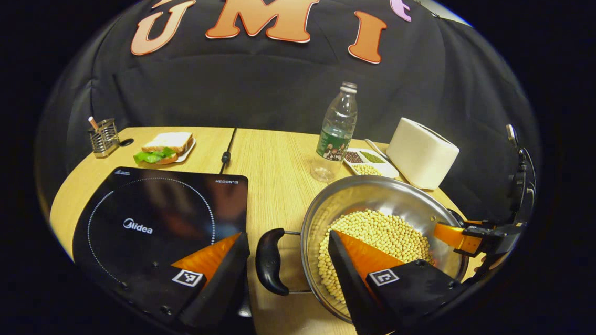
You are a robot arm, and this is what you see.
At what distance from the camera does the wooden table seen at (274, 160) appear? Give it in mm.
About 381 mm
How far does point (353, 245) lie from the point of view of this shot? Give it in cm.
About 11.7 cm
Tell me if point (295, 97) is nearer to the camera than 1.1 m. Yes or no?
Yes
